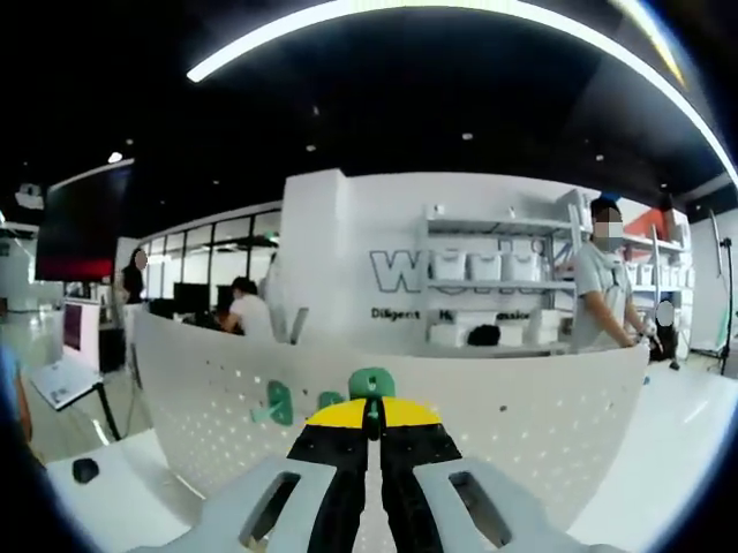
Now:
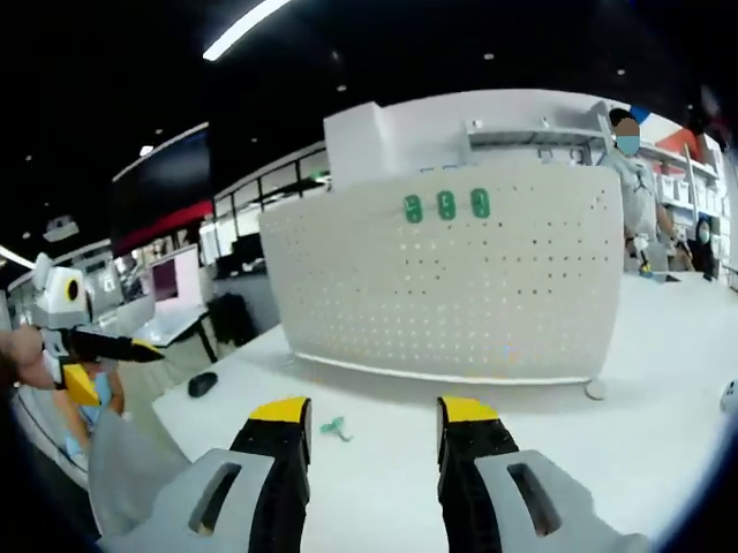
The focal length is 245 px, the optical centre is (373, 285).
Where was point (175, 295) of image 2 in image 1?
[78, 348]
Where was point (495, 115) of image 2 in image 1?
[459, 201]
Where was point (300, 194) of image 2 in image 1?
[248, 252]
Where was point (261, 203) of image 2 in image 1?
[211, 249]
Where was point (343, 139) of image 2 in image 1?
[300, 205]
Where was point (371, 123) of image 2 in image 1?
[333, 193]
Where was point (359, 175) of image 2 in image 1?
[307, 246]
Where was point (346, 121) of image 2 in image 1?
[308, 185]
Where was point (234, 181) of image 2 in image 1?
[191, 219]
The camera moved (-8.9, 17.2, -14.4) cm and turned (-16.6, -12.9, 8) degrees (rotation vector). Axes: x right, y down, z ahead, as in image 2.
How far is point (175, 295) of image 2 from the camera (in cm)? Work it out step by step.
Match in image 1: (78, 348)
Lens distortion: too large to triangulate
Estimated depth ≈ 72.7 cm
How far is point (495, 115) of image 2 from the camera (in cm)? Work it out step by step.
Match in image 1: (459, 201)
Lens distortion: too large to triangulate
Estimated depth ≈ 203.0 cm
